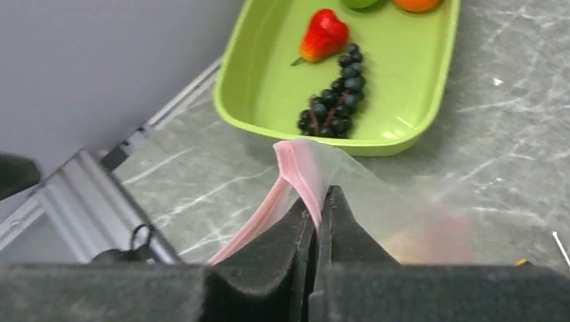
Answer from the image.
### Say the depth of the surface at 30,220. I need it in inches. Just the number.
25.5

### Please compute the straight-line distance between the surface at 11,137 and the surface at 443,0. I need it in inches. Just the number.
23.8

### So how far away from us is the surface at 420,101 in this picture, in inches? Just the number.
21.3

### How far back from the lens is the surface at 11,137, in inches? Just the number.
23.2

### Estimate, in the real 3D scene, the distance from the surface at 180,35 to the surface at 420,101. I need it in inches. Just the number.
14.3

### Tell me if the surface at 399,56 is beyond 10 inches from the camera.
Yes

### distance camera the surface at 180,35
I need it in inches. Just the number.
25.9

